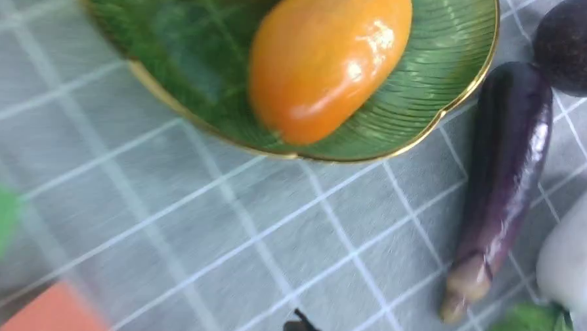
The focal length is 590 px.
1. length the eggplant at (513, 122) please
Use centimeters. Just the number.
15.8
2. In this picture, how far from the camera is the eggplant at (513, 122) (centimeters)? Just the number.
38.1
